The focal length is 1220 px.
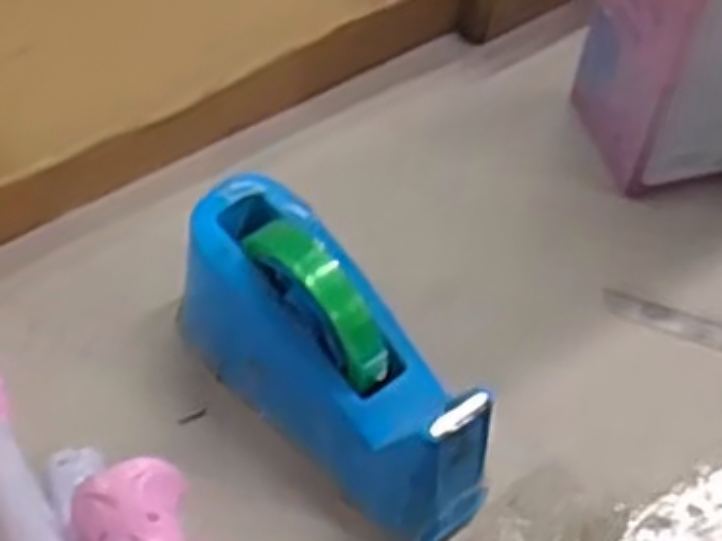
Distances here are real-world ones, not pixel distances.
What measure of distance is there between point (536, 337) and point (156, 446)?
235 millimetres

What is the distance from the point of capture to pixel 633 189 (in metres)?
0.821

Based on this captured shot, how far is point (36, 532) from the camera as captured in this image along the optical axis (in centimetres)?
56.5

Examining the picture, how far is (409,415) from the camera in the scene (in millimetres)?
631

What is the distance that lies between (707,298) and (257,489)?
300 millimetres

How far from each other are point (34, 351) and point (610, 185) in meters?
0.382

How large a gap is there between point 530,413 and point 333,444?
130mm

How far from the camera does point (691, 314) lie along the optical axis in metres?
0.780

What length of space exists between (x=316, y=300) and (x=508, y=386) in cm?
15.7

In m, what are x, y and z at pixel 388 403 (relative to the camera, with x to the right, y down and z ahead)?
(0.011, 0.067, 0.641)

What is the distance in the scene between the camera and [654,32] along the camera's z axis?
29.31 inches

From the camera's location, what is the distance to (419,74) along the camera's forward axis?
34.82 inches

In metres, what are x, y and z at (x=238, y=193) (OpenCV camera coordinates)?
(-0.068, -0.042, 0.673)

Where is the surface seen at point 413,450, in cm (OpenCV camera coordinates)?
(2.2, 8.6, 61.1)

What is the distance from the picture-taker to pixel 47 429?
0.687 m

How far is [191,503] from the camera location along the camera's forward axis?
2.204 feet

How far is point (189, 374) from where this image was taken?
0.722m
